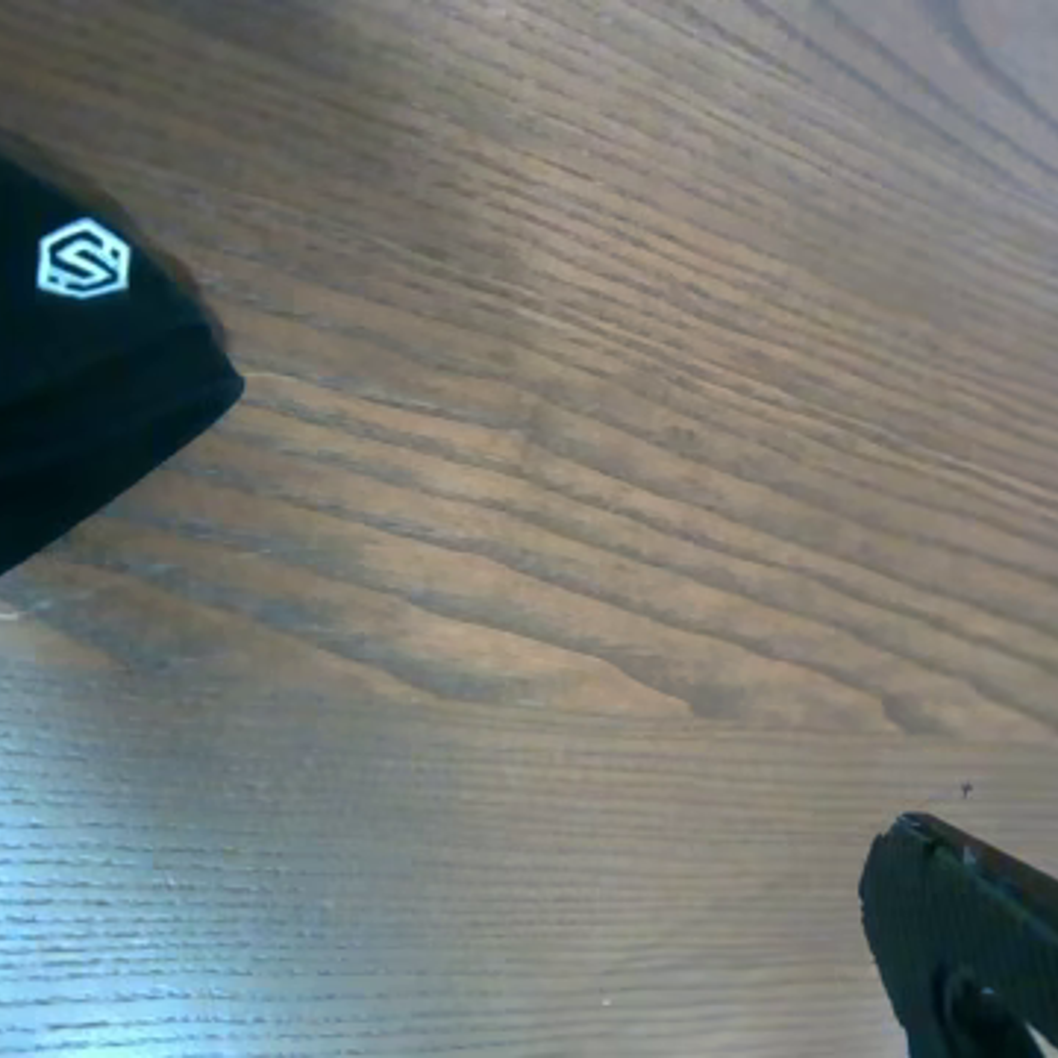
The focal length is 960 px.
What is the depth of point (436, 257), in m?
0.234
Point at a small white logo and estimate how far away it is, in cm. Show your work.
Position in the image: (80, 251)
Opposite edges: (39, 258), (127, 258)
Size in pixels = 127 − 39 = 88 px
Physical size ≈ 1.7 cm
Depth = focal length × physical size ÷ size in pixels = 960 × 1.7 ÷ 88 = 18.5 cm
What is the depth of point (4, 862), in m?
0.200
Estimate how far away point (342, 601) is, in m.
0.229
